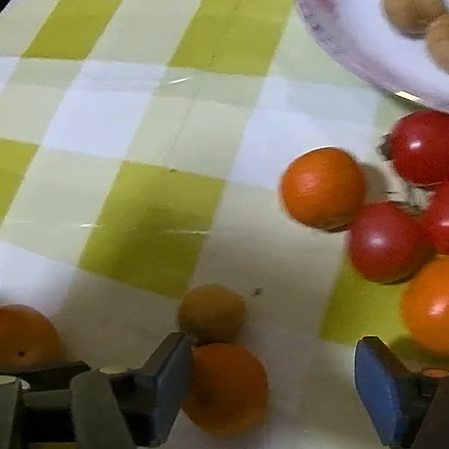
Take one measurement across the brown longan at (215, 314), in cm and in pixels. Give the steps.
Actual size ≈ 2.6 cm
Edge pixels: (178, 314), (246, 314)
Size in pixels = 246 - 178 = 68 px
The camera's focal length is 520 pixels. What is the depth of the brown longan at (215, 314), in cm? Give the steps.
Distance from the camera = focal length · actual size / size in pixels = 520 · 2.6 / 68 = 19.9 cm
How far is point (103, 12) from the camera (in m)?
0.285
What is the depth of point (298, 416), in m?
0.177
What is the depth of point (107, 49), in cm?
27.0
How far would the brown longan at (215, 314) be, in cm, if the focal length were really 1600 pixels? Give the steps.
Distance from the camera = focal length · actual size / size in pixels = 1600 · 2.6 / 68 = 61.2 cm
